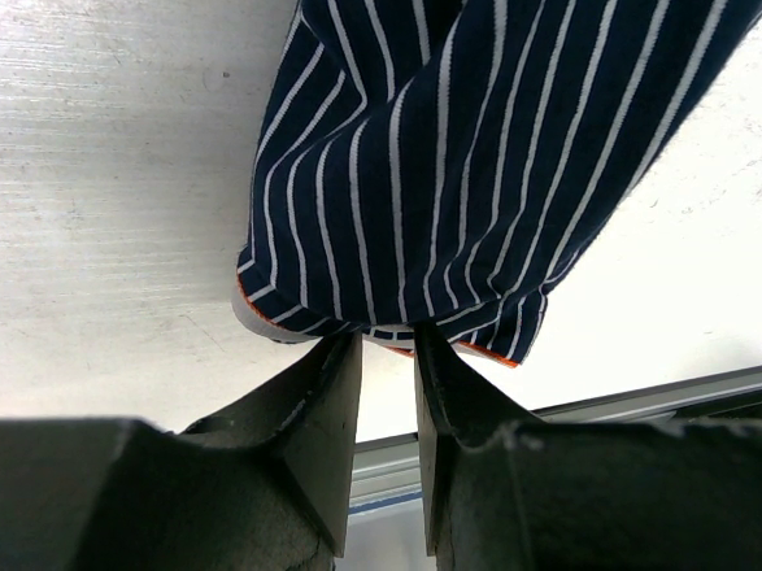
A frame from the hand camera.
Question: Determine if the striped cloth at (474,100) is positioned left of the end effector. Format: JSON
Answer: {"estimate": false}

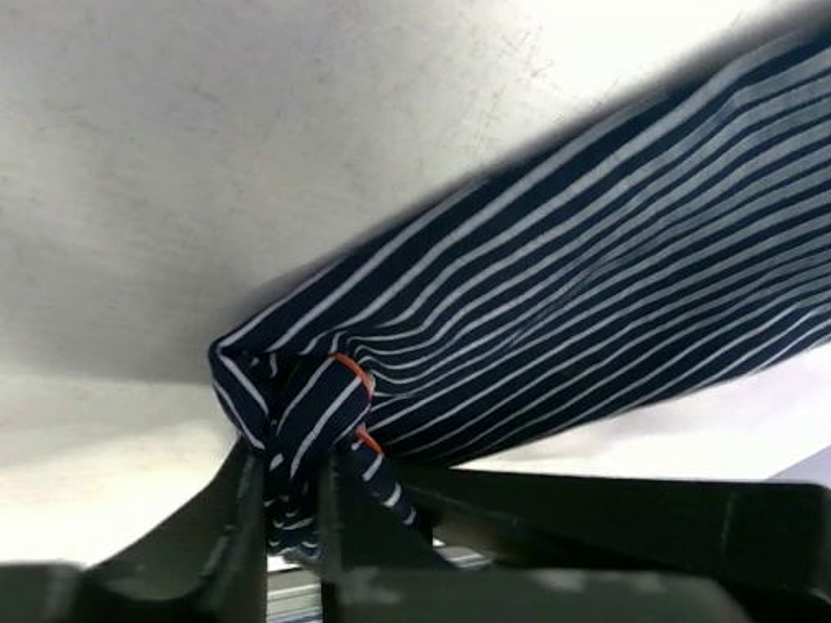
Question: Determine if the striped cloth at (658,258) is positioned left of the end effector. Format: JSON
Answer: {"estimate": false}

